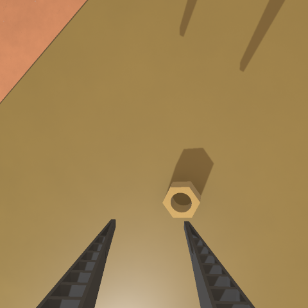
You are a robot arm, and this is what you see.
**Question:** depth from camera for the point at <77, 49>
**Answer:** Approx. 21.8 centimeters

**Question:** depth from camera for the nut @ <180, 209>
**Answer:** Approx. 22.4 centimeters

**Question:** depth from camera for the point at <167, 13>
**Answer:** Approx. 19.8 centimeters

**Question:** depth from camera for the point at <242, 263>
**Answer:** Approx. 23.1 centimeters

